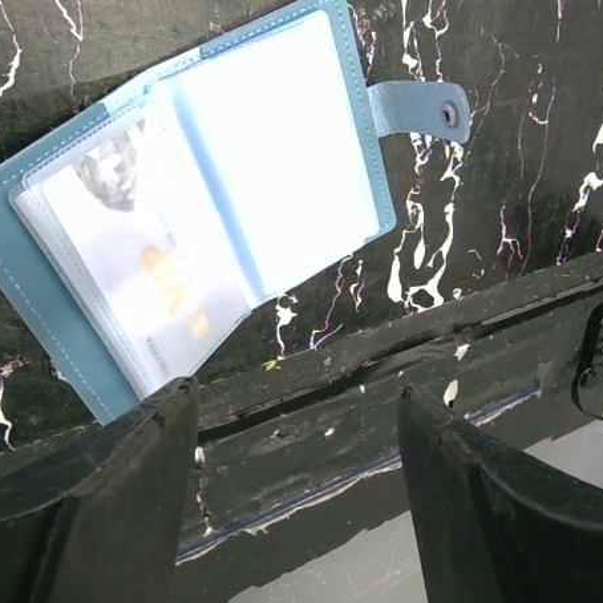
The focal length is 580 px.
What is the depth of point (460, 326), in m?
0.345
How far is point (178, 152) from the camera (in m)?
0.196
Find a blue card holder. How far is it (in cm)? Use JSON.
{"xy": [133, 225], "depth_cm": 18.4}
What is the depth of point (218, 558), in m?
0.314
